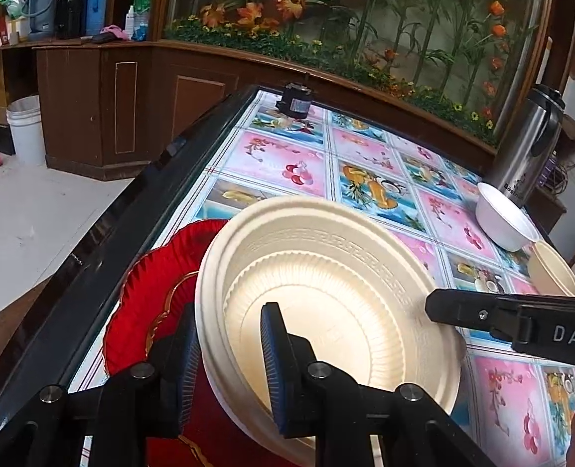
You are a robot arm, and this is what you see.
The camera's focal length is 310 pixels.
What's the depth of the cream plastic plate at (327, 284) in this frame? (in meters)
0.19 m.
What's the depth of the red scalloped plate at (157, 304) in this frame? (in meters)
0.15 m.
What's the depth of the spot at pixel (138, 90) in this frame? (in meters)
1.20 m.
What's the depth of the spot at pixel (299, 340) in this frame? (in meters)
0.10 m.
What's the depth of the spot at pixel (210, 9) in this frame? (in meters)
1.07 m.
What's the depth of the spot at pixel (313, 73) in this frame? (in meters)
1.17 m.
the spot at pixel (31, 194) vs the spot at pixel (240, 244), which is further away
The spot at pixel (31, 194).
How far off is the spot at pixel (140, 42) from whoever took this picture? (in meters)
1.05 m.
